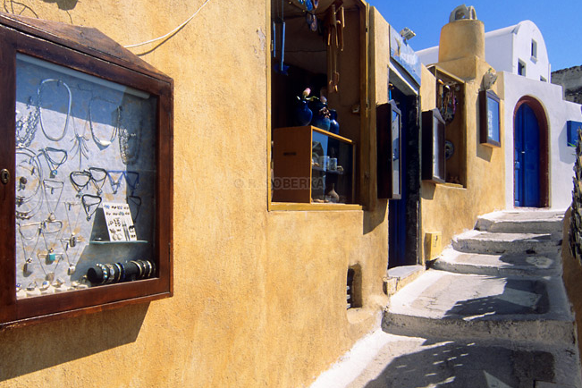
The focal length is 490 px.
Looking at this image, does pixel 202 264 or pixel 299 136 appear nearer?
pixel 202 264

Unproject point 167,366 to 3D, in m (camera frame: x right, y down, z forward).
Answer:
(-0.61, 0.84, 2.39)

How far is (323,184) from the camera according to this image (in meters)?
4.62

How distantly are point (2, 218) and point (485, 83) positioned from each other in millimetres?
9980

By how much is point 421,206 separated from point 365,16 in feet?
9.14

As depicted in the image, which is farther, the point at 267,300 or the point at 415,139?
the point at 415,139

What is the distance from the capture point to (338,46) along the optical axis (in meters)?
5.39

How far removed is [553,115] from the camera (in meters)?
12.1

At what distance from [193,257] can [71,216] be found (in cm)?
87

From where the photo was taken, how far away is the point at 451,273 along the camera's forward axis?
274 inches

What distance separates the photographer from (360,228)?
497 cm

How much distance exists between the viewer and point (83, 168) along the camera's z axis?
6.13 ft

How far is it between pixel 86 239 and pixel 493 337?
4132 millimetres

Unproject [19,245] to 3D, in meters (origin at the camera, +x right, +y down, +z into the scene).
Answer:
(-0.91, 0.17, 1.61)

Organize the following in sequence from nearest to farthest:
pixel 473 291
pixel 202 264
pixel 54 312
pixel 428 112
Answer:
pixel 54 312 → pixel 202 264 → pixel 473 291 → pixel 428 112

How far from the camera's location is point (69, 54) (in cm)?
173

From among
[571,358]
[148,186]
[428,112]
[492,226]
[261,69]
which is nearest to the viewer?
[148,186]

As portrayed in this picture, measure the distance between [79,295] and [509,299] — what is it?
4.80 meters

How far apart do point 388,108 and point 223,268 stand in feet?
10.6

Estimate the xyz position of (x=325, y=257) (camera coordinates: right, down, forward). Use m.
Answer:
(0.30, 0.55, 4.24)

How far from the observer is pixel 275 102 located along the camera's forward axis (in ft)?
21.0

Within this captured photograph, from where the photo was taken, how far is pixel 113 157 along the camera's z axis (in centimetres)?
200

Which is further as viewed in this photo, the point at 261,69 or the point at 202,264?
the point at 261,69
